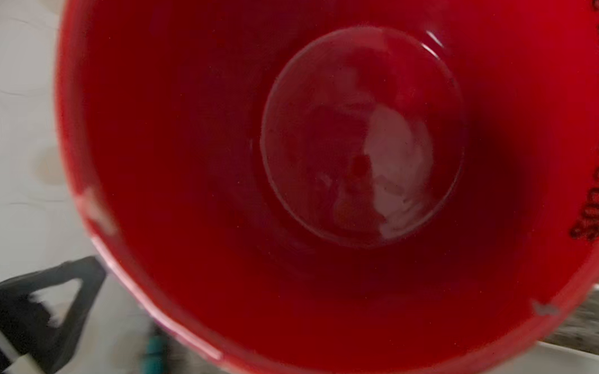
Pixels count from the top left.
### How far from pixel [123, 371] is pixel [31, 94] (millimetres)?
~451mm.

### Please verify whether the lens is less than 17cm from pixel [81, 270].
No.

